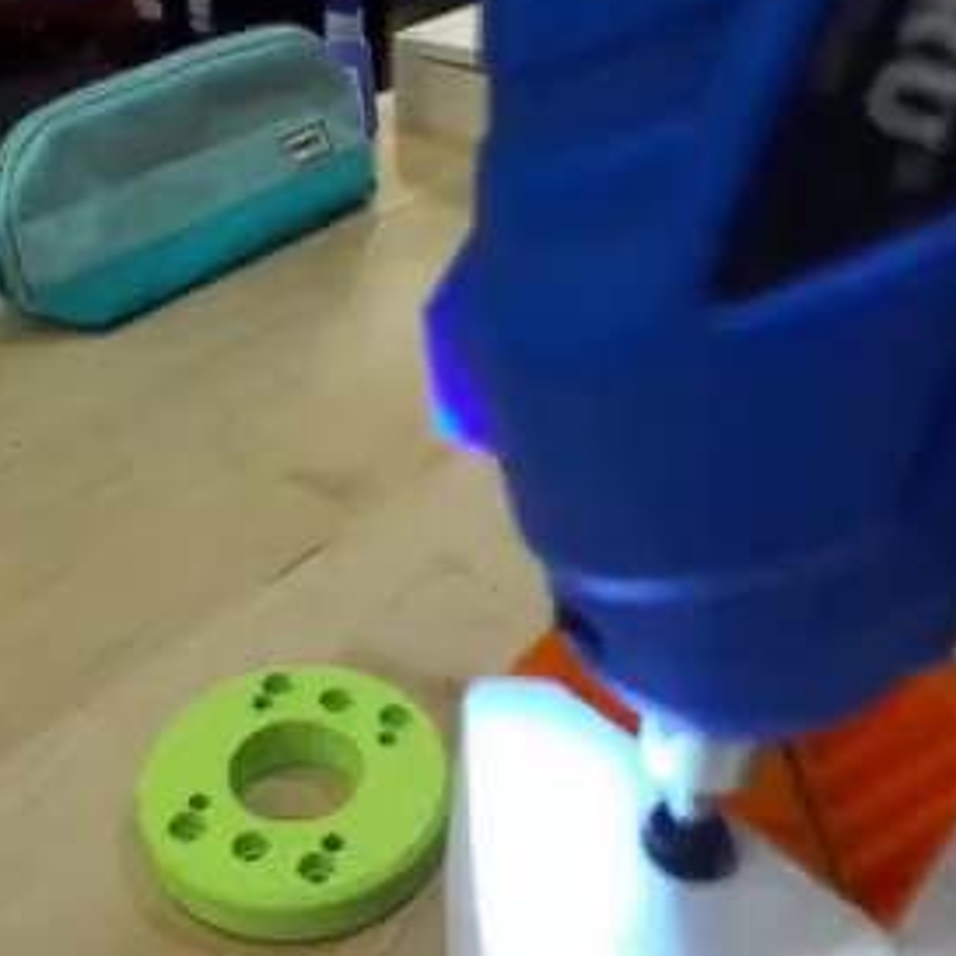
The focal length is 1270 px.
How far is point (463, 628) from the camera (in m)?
0.44
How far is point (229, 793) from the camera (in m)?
0.35
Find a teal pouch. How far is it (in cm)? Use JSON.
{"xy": [197, 155], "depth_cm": 63.9}
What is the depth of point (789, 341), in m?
0.09
